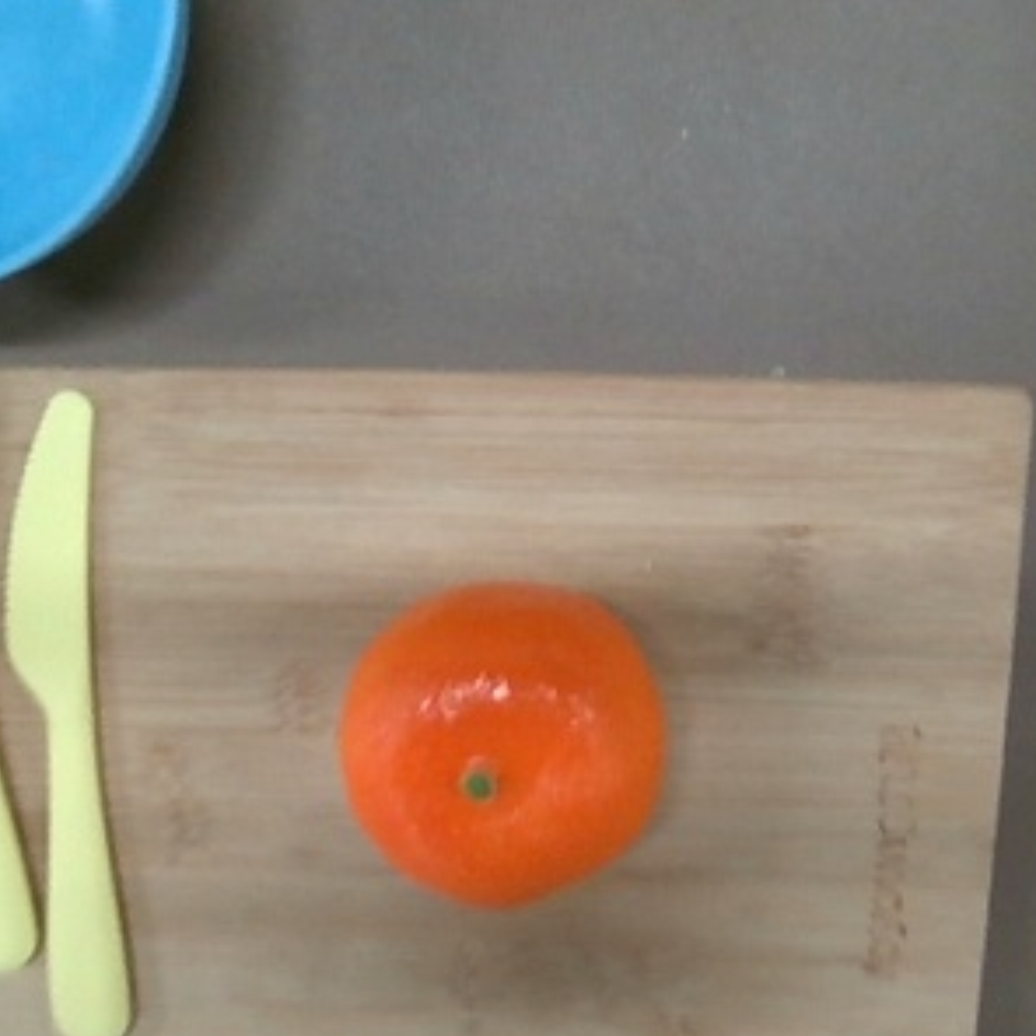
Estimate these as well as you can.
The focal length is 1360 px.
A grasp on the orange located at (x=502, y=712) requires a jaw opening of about 0.072 metres.
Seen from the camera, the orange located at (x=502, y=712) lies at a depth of 0.286 metres.
